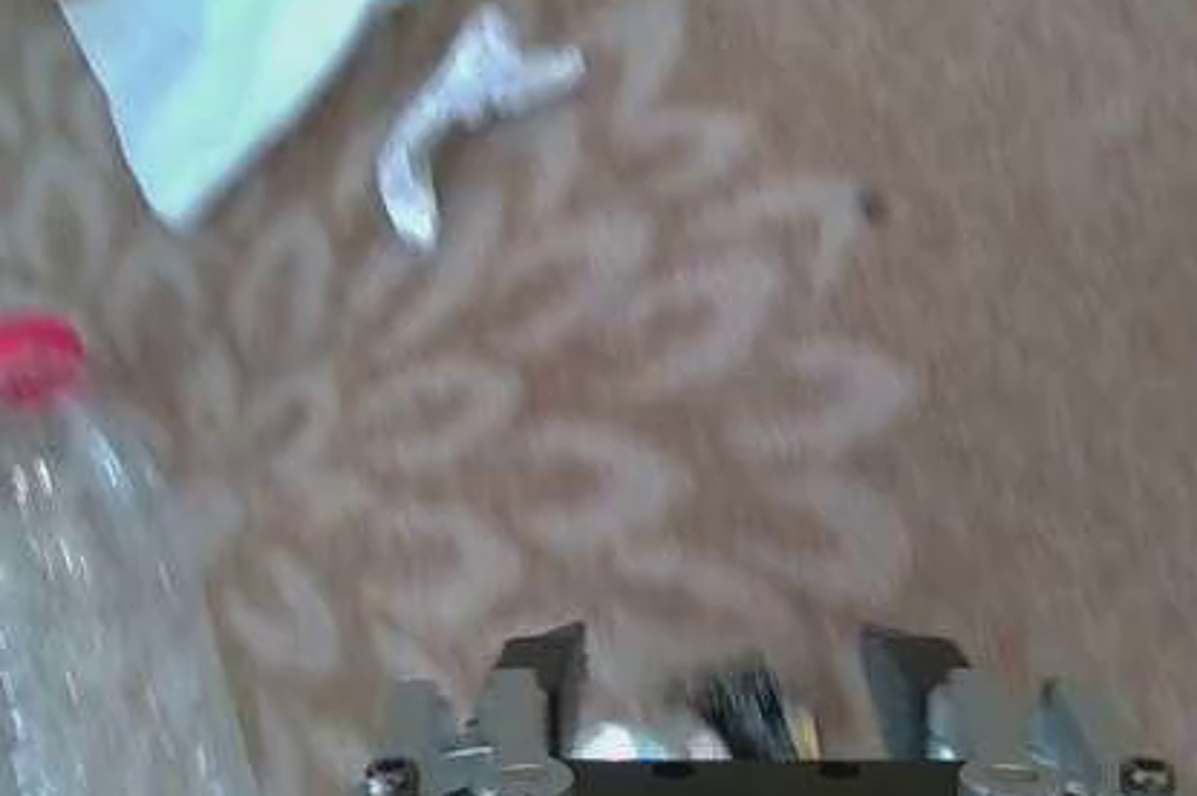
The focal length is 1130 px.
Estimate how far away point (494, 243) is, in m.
0.363
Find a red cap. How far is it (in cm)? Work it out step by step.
Pixel: (24, 353)
Endpoints: (25, 312), (25, 405)
Size in pixels = 405 - 312 = 93 px
True size: about 2.9 cm
Distance from the camera = focal length * true size / size in pixels = 1130 * 2.9 / 93 = 35.2 cm
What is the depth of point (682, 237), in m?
0.352
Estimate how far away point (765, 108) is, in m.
0.359
